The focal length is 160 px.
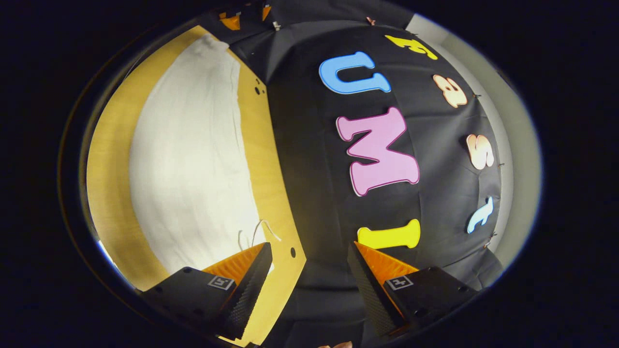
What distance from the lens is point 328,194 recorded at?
0.66 m

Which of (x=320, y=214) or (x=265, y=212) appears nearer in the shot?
(x=265, y=212)

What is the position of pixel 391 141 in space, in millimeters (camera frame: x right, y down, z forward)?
(341, -175, 573)

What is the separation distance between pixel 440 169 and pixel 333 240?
24.45 inches

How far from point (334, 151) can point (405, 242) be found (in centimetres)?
57.7

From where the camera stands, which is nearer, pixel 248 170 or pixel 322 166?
pixel 248 170

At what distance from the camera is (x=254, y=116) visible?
59.9 centimetres

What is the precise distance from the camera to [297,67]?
2.177 feet

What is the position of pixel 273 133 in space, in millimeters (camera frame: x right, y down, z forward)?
(-188, -254, 738)

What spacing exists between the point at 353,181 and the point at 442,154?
0.46 meters

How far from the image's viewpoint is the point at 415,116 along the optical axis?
0.54 meters

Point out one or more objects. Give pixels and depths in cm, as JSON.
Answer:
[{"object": "loose drawstring", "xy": [270, 229], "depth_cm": 49.5}]

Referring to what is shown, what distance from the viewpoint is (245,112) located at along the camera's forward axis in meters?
0.53

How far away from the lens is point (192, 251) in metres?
0.18

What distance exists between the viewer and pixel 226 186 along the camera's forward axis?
34.4 centimetres

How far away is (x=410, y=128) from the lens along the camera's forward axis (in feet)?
1.80

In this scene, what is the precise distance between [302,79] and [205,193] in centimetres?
75.8
